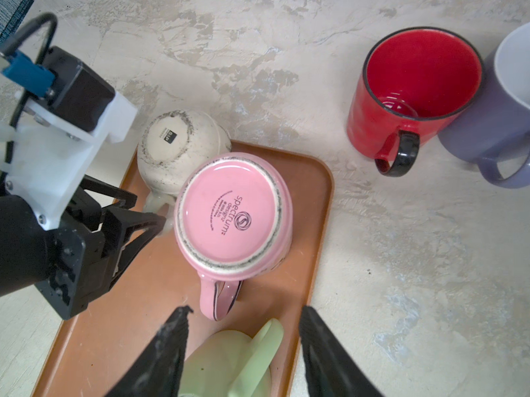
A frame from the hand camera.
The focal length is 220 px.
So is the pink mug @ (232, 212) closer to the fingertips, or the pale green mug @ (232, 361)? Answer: The pink mug
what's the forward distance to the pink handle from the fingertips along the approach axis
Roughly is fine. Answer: 6 centimeters
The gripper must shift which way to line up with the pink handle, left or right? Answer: Left
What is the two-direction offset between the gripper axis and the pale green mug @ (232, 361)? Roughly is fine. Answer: 1 centimeter to the left and 10 centimeters down
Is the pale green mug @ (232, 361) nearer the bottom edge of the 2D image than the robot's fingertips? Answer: Yes
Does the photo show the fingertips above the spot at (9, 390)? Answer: Yes
